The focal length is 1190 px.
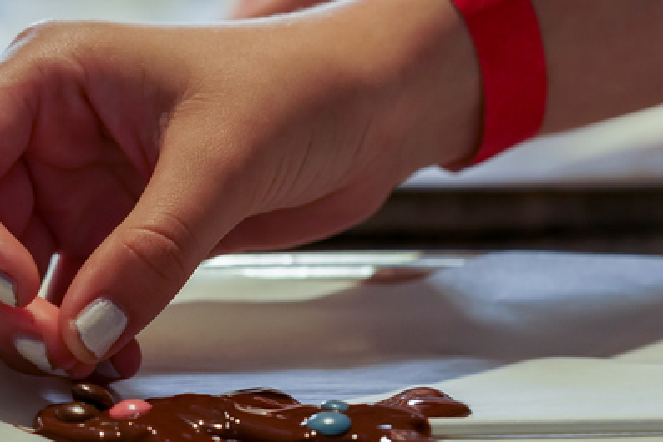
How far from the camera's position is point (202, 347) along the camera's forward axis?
0.49 meters

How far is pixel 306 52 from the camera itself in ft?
1.50

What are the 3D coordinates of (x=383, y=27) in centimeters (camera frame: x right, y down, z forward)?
(2, -8, 49)

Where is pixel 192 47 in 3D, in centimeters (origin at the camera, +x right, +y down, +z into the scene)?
(-5, -6, 44)

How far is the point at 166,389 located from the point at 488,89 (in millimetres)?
196

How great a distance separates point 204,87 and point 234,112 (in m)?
0.02

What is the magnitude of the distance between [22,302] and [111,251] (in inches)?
1.4

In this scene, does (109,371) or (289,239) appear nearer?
(109,371)

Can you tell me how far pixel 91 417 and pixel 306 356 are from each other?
0.40 feet

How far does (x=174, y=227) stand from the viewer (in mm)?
403

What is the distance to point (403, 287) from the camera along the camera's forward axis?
552 millimetres

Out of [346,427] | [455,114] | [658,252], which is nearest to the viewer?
[346,427]

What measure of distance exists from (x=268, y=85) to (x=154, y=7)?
1.11 metres

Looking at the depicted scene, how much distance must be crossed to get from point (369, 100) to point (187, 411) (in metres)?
0.16

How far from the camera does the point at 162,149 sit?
0.42 metres

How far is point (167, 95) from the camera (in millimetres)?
435

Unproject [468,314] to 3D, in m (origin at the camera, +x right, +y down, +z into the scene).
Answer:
(0.06, 0.04, 0.52)

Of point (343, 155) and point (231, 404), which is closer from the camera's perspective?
point (231, 404)

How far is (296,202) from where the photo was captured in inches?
19.3

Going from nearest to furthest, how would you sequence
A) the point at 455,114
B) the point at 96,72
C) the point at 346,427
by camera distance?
the point at 346,427
the point at 96,72
the point at 455,114

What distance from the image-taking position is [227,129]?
424 millimetres

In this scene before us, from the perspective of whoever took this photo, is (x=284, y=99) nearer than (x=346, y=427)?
No

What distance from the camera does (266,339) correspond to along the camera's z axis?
0.50 metres
